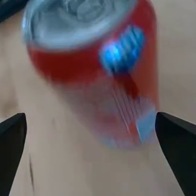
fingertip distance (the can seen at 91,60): 0.040 m
